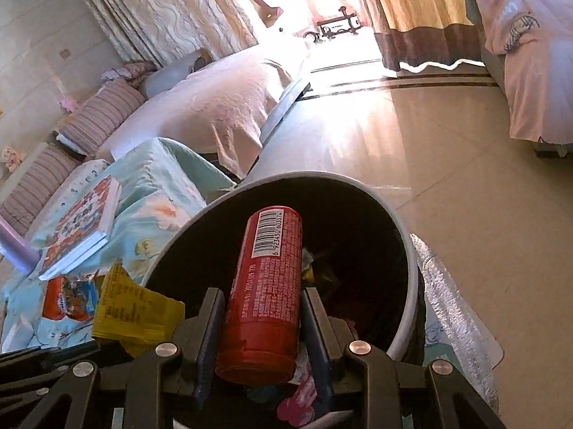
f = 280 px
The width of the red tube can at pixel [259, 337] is 29 millimetres.
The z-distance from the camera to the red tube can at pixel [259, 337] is 96 millimetres.
